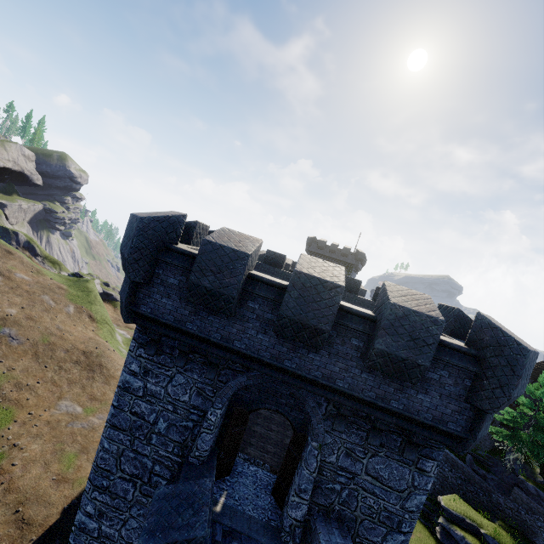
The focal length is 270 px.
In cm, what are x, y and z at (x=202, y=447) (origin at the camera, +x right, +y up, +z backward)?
(-207, -525, -813)

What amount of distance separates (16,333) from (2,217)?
4706 centimetres

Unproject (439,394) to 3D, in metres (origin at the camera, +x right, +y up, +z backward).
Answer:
(4.32, -3.18, -7.04)

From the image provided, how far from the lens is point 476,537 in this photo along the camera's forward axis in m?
19.3

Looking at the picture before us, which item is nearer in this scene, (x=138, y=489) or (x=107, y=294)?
(x=138, y=489)

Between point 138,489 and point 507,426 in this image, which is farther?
point 507,426

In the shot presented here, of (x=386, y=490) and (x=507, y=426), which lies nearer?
(x=386, y=490)

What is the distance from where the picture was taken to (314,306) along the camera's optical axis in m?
6.87

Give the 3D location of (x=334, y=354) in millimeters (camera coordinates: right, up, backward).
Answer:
(1687, -2238, -7344)

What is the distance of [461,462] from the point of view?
81.5ft

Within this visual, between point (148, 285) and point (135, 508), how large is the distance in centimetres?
719

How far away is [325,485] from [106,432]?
700 centimetres

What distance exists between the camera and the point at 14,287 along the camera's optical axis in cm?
3175

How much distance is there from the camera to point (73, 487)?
1661cm

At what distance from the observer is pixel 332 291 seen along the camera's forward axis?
6.81 metres

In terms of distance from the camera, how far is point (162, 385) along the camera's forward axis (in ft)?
27.8

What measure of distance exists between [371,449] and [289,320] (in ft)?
14.8

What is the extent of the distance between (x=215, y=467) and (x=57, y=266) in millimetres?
56634

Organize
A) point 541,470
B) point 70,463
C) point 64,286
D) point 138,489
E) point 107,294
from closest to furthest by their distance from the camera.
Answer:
point 138,489
point 70,463
point 541,470
point 64,286
point 107,294

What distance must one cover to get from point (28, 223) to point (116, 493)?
9043cm

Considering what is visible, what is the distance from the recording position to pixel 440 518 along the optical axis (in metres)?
21.0

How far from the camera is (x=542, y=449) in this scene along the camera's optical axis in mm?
20641

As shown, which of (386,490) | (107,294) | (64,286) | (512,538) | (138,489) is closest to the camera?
(386,490)
